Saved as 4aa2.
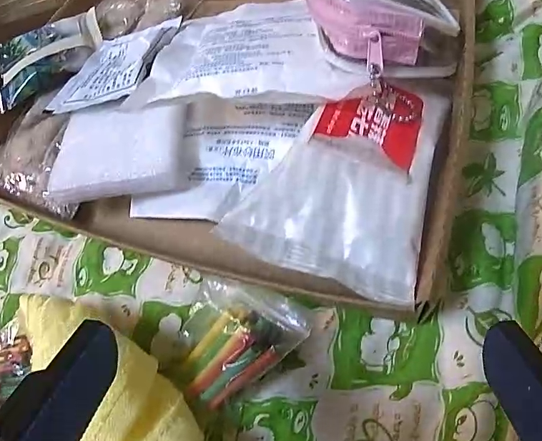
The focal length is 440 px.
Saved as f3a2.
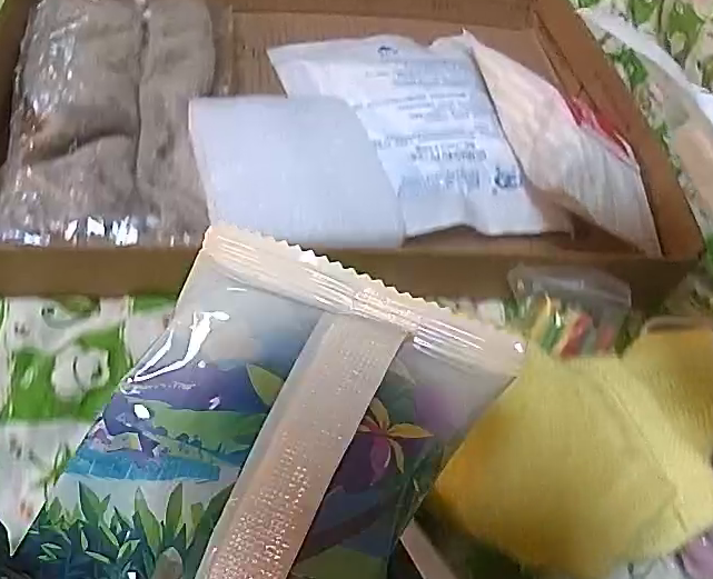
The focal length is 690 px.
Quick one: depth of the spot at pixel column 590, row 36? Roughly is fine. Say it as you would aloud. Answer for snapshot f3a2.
thirty-three centimetres
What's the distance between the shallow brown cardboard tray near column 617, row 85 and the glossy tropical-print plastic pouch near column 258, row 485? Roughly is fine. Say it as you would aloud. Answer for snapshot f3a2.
twenty-eight centimetres
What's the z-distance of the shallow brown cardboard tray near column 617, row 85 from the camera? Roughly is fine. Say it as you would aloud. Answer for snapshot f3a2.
thirty-one centimetres
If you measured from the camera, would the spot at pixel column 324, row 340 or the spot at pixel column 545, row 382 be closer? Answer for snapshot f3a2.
the spot at pixel column 324, row 340
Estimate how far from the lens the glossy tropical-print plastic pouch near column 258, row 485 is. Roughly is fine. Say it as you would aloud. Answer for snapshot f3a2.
ten centimetres
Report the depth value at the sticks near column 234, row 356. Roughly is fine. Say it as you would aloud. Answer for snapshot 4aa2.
sixteen centimetres
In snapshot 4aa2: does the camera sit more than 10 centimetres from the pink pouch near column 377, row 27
yes
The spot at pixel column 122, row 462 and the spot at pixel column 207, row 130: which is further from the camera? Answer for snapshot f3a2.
the spot at pixel column 207, row 130
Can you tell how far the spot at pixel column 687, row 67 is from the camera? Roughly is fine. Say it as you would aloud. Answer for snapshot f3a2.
thirty-two centimetres
